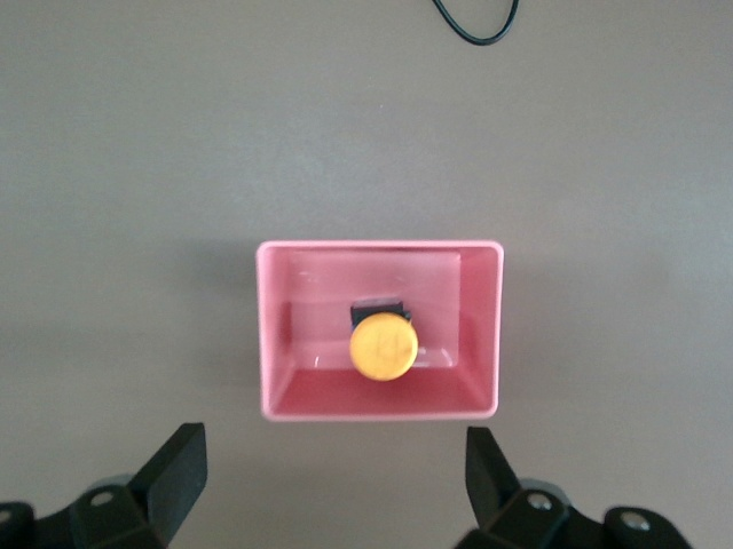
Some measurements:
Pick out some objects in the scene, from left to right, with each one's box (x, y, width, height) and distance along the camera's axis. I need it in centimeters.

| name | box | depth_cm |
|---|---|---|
| pink plastic bin | [257, 241, 246, 180] | 33.6 |
| yellow round cap | [349, 312, 69, 69] | 25.7 |
| black plastic part | [350, 300, 61, 28] | 30.8 |

